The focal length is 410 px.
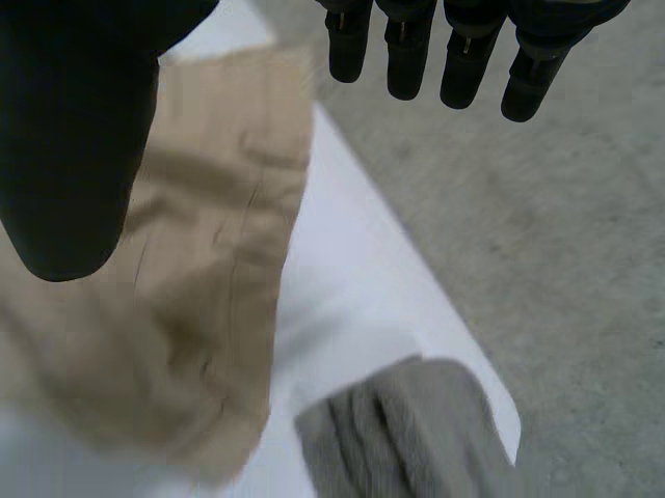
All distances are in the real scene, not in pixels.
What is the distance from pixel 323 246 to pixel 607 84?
40.8cm

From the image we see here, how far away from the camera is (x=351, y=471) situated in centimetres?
28.0

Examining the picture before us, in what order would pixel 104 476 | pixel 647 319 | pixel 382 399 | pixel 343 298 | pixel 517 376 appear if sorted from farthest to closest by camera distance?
pixel 517 376
pixel 647 319
pixel 343 298
pixel 382 399
pixel 104 476

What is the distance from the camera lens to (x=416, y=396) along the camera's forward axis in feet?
0.952

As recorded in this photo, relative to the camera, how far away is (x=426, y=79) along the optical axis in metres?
0.612

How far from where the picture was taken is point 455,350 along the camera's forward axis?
567mm

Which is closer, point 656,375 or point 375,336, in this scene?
point 375,336

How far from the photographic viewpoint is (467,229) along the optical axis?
621 millimetres

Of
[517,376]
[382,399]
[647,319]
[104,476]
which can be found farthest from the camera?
[517,376]

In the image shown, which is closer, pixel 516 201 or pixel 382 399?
pixel 382 399

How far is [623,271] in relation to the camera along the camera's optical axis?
0.528m

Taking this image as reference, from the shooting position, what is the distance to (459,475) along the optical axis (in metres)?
0.292

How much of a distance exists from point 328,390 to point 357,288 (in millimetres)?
146

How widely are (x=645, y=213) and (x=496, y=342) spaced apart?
265mm

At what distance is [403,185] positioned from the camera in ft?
2.169

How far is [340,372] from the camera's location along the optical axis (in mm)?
367

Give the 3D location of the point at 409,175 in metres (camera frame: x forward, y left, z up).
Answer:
(0.653, -0.129, 0.111)

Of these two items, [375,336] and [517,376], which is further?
[517,376]

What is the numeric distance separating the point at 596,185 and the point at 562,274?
0.127 m

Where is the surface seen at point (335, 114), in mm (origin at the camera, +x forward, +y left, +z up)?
(701, -11, 225)

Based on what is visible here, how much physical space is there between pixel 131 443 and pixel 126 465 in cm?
1.1

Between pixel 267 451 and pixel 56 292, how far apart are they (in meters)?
0.166

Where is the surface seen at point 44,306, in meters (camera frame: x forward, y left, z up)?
(0.225, 0.158, -0.034)
